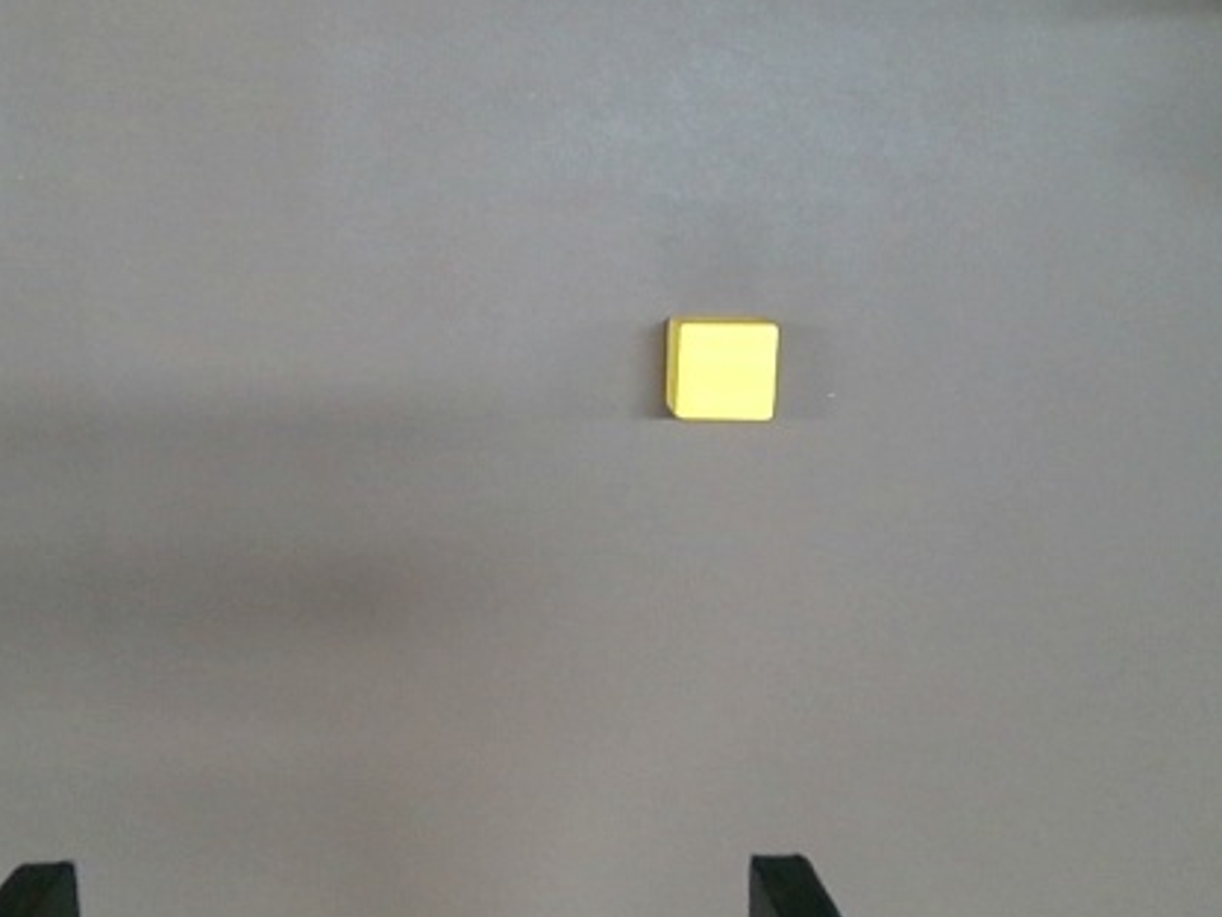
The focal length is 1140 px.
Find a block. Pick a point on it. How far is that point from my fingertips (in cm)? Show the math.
Where the fingertips would meet: pixel (417, 880), depth ≈ 16.4 cm
Block: pixel (724, 374), depth ≈ 58.1 cm
Ahead = object depth − fingertip depth = 58.1 − 16.4 = 41.7 cm
Right of the fingertips ≈ 12.9 cm
Down from the fingertips ≈ -10.6 cm
Straight-line distance = √(ahead² + right² + down²) = √(41.7² + 12.9² + (-10.6)²) = 44.9 cm
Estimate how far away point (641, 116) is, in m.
0.601
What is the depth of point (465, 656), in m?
0.662
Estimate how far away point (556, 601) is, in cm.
65.4
